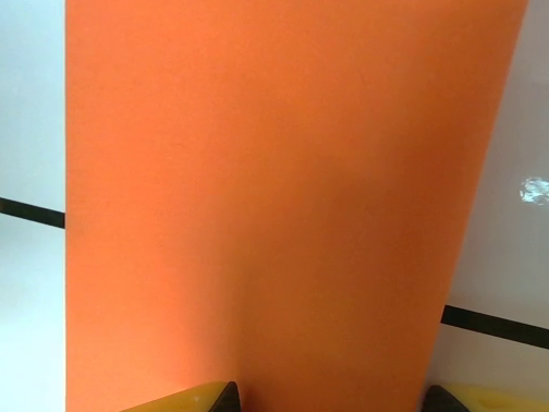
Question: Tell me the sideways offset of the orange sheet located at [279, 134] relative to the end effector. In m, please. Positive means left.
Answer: 0.011

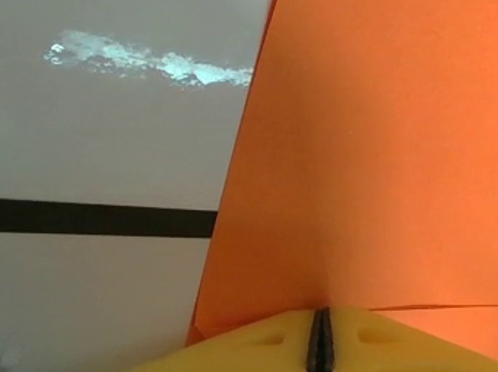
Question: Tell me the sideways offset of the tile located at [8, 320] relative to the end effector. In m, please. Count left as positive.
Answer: 0.038

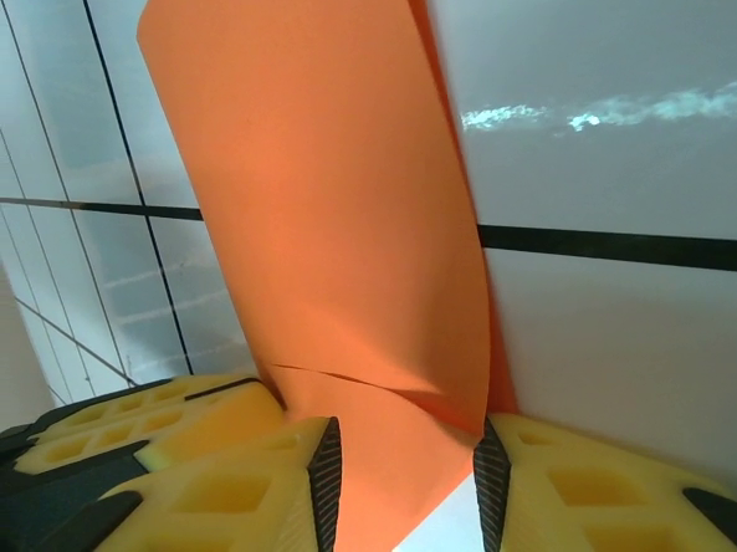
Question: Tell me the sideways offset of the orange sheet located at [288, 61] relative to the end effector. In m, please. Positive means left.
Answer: 0.024

